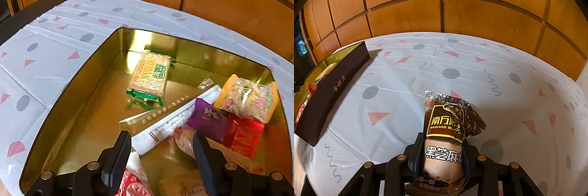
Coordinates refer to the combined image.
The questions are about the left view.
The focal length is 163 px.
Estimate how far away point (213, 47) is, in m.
0.248
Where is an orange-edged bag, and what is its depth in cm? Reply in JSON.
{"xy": [247, 98], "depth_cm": 21.5}
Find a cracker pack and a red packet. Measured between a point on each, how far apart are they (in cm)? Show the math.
Cracker pack: at (150, 76), depth: about 22.6 cm
Red packet: at (243, 135), depth: about 19.4 cm
Offset across the image: about 14.9 cm
Depth offset = 22.6 - 19.4 = 3.2 cm
Distance = sqrt(offset across the image^2 + depth offset^2) = sqrt(14.9^2 + 3.2^2) = 15.2 cm
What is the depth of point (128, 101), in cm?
22.4
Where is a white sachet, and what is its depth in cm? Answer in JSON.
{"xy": [170, 118], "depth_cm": 19.3}
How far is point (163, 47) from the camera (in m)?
0.270
